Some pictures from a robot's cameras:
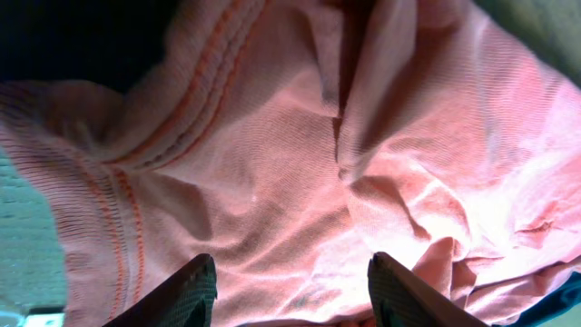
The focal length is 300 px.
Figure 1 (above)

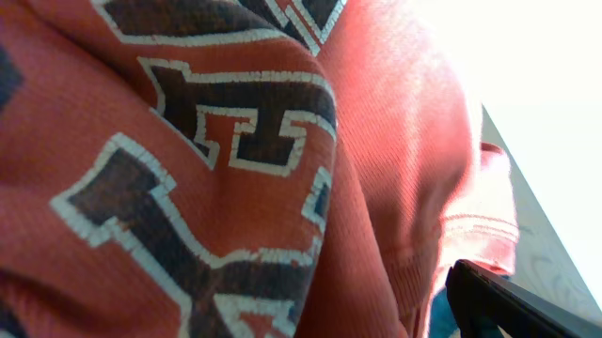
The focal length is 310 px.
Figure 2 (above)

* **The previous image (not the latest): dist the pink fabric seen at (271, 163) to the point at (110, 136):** 4.5 centimeters
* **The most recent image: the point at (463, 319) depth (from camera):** 8.8 centimeters
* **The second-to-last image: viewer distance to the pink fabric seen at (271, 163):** 9.5 centimeters
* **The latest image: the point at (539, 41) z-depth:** 31.5 centimeters
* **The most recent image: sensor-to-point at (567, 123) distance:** 38.2 centimeters
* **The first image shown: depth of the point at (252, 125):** 8.3 centimeters
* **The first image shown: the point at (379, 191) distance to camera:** 11.9 centimeters
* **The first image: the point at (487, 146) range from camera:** 10.5 centimeters
